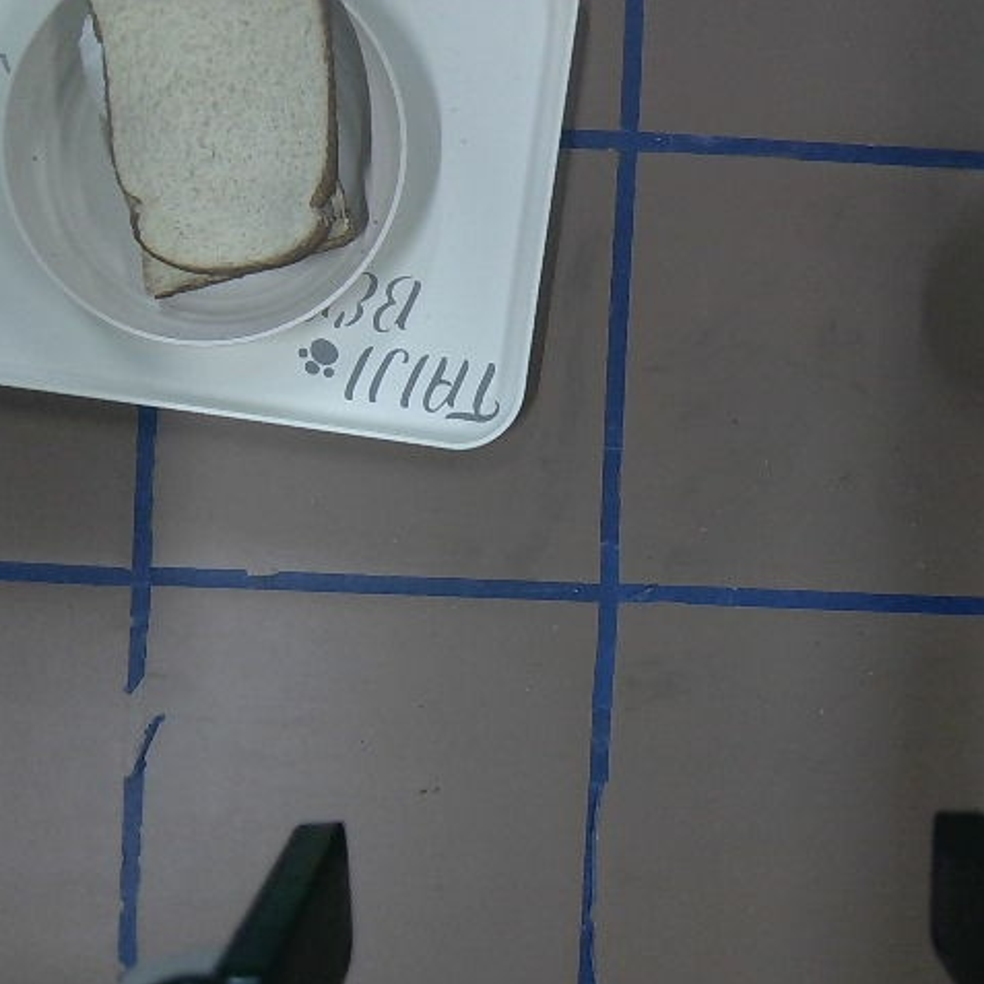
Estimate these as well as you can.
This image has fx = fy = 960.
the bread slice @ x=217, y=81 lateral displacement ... 0.17 m to the left
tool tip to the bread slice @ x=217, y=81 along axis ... 0.31 m
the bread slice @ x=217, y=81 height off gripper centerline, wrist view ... 0.22 m up
